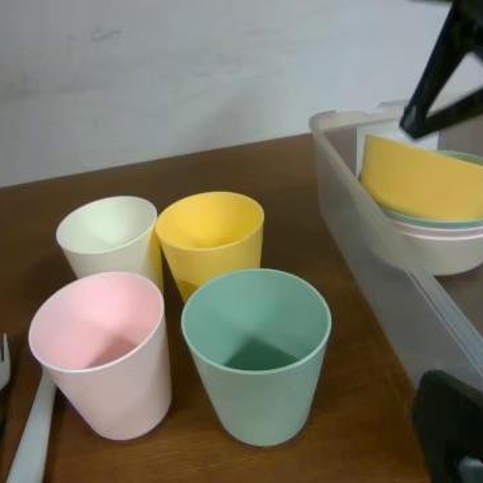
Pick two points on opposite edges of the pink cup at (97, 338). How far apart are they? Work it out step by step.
True size ≈ 9.8 cm
Opposite edges: (92, 275), (107, 438)
Apparent size = √((107 - 92)² + (438 - 275)²) = 164 px
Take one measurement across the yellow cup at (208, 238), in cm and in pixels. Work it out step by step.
True size ≈ 7.4 cm
Opposite edges: (167, 257), (264, 214)
Apparent size = √((264 - 167)² + (257 - 214)²) = 106 px
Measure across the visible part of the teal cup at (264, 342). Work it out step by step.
True size ≈ 9.7 cm
Opposite edges: (236, 272), (299, 430)
Apparent size = √((299 - 236)² + (430 - 272)²) = 170 px
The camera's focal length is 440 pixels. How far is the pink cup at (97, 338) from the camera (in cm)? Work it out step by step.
Depth = focal length × true size / apparent size = 440 × 9.8 / 164 = 26.3 cm
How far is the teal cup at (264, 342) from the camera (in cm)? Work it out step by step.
Depth = focal length × true size / apparent size = 440 × 9.7 / 170 = 25.1 cm
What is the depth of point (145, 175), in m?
0.577
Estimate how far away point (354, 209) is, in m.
0.312
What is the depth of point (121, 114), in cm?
57.5
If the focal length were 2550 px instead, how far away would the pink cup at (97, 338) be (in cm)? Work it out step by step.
Depth = focal length × true size / apparent size = 2550 × 9.8 / 164 = 152.4 cm
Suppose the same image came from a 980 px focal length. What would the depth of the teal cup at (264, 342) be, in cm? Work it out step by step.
Depth = focal length × true size / apparent size = 980 × 9.7 / 170 = 55.9 cm
